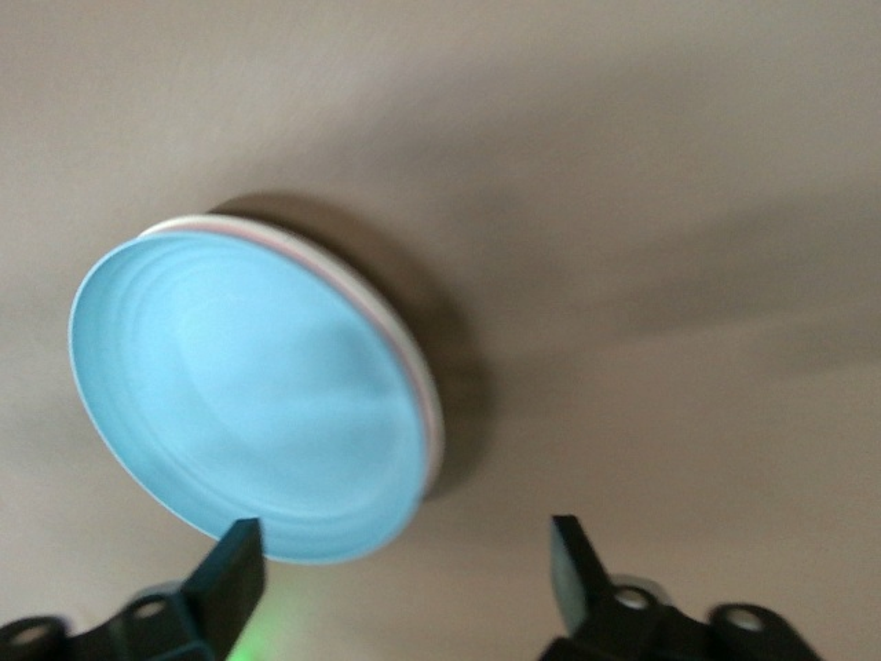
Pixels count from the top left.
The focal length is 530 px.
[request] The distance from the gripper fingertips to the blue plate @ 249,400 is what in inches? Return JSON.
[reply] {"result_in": 6}
